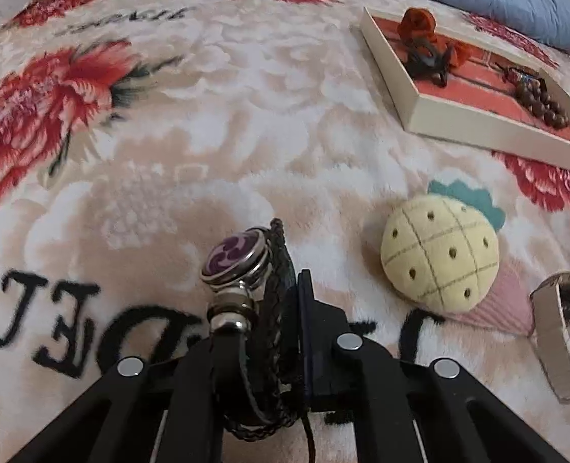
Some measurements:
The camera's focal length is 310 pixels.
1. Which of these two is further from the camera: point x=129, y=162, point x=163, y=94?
point x=163, y=94
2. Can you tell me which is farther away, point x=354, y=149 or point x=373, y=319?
point x=354, y=149
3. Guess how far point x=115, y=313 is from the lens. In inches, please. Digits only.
5.1
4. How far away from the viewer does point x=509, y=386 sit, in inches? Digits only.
4.7
